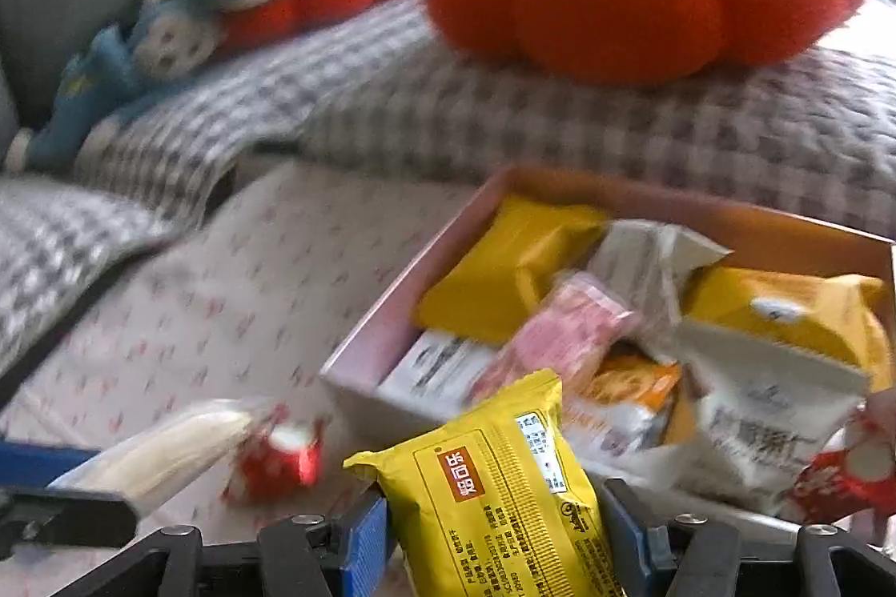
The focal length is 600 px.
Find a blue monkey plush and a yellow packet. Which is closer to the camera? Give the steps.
Blue monkey plush: at (118, 80), depth ≈ 55.0 cm
Yellow packet: at (496, 517), depth ≈ 11.8 cm
Depths: 11.8 < 55.0
Closer to the camera: yellow packet
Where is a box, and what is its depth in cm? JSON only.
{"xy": [767, 238], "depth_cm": 32.1}
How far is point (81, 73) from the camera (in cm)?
55.5
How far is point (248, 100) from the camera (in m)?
0.525
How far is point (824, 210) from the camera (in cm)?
33.4
